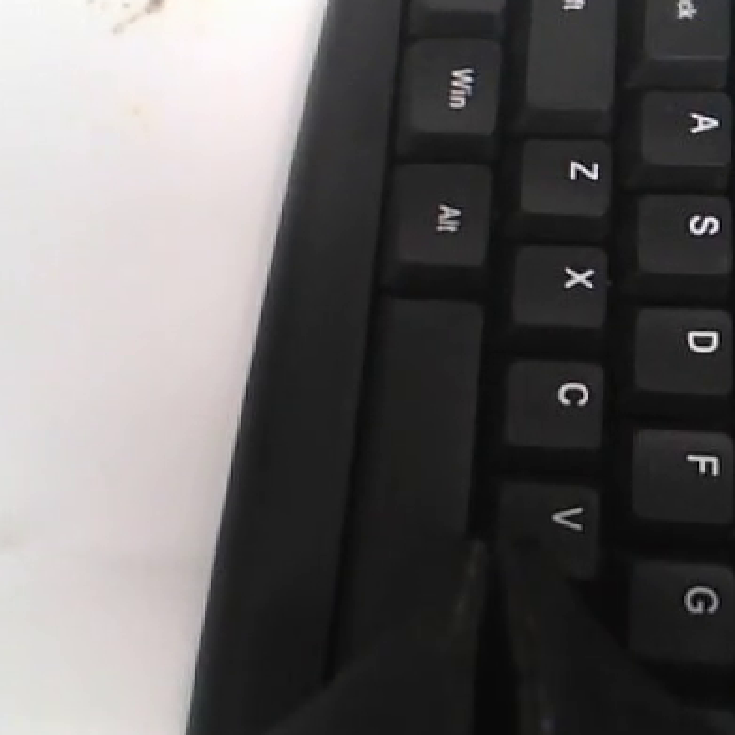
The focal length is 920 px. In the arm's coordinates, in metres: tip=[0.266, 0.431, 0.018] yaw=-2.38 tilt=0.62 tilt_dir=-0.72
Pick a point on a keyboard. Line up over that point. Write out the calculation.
Keyboard: at (707, 339)
Where the gripper would land: (493, 652)
Gap right in the picture ≈ 0.031 m
Gap up in the picture ≈ 0.046 m
Picture right, in the arm's axes = (cos(yaw), sin(yaw)) = (cos(-2.38), sin(-2.38)) = (-0.724, -0.690)
Picture up, in the arm's axes = (-sin(yaw), cos(yaw)) = (0.690, -0.724)
Move = gap right × picture right + gap up × picture up = 0.031 × (-0.724, -0.690) + 0.046 × (0.690, -0.724) = (0.009, -0.055) m
Goal = tip + move = (0.266, 0.431) + (0.009, -0.055) = (0.275, 0.376) m
Distance to move = √(0.009² + (-0.055)²) = 0.056 m
Lined up before the move (within 0.02 m)? 0.056 ≥ 0.02, so no
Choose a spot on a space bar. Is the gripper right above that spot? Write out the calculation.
Space bar: at (416, 469)
Where the gripper would land: (493, 652)
Gap right in the picture ≈ -0.012 m
Gap up in the picture ≈ 0.027 m
Picture right, in the arm's axes = (cos(yaw), sin(yaw)) = (cos(-2.38), sin(-2.38)) = (-0.724, -0.690)
Picture up, in the arm's axes = (-sin(yaw), cos(yaw)) = (0.690, -0.724)
Move = gap right × picture right + gap up × picture up = -0.012 × (-0.724, -0.690) + 0.027 × (0.690, -0.724) = (0.027, -0.011) m
Goal = tip + move = (0.266, 0.431) + (0.027, -0.011) = (0.293, 0.420) m
Distance to move = √(0.027² + (-0.011)²) = 0.029 m
Lined up (within 0.02 m)? 0.029 ≥ 0.02, so no
